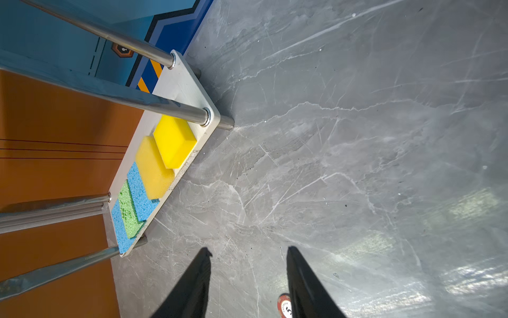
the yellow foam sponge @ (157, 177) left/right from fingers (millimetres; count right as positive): -167
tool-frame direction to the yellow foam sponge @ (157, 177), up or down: down
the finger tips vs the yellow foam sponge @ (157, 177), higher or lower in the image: lower
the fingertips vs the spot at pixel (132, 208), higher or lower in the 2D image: lower
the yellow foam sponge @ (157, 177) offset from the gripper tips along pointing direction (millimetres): 223
